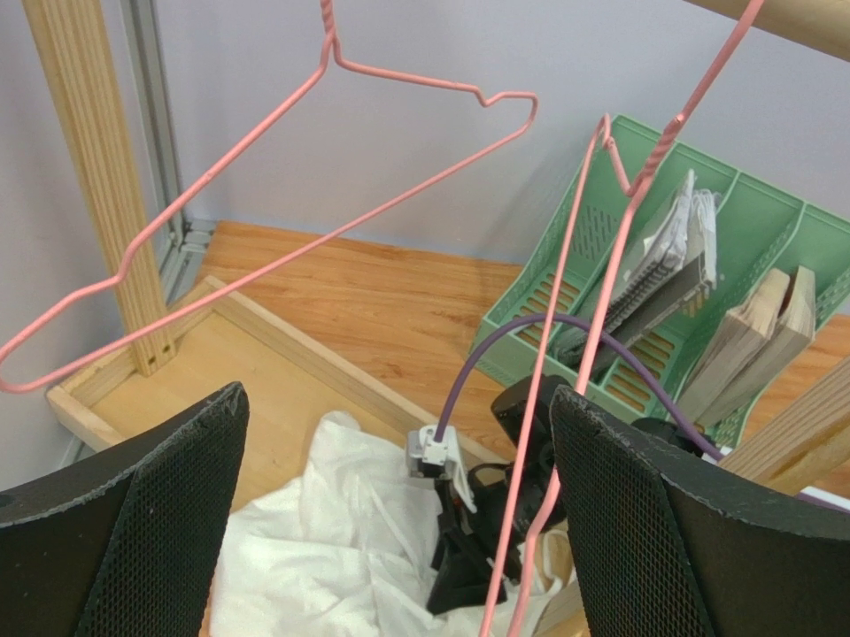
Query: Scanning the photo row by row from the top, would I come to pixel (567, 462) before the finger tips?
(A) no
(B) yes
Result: A
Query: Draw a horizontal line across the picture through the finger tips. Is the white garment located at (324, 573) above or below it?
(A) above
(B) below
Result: B
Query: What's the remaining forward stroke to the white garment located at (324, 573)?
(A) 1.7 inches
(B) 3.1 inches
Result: B
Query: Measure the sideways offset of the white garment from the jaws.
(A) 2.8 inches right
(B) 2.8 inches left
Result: B
